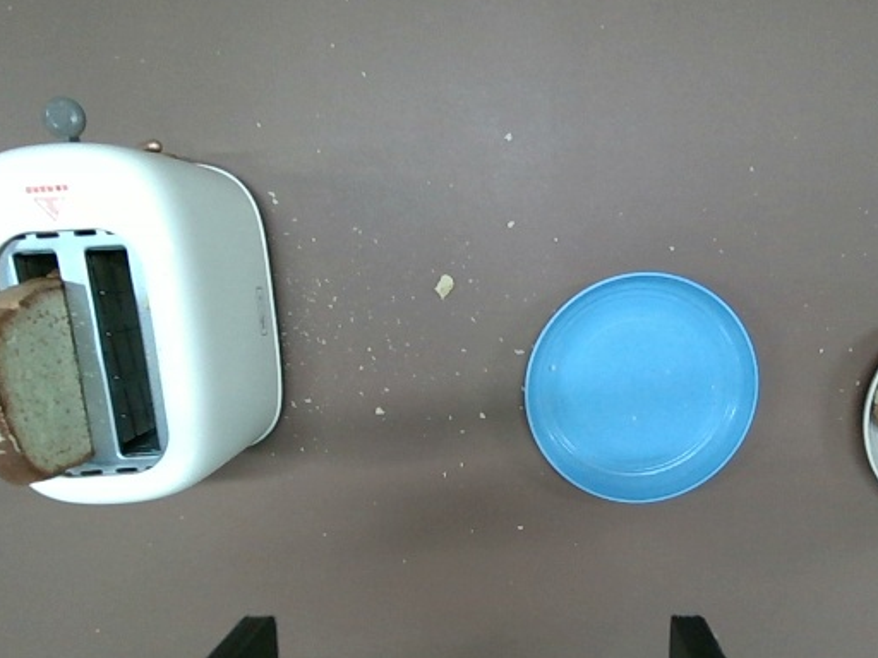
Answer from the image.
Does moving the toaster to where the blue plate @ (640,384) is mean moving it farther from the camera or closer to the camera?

Farther.

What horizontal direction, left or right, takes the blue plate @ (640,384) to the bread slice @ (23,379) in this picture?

Left.

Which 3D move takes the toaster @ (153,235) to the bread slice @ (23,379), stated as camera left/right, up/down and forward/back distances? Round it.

0.05 m left, 0.09 m down and 0.04 m back.

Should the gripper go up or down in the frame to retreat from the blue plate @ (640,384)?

Down.

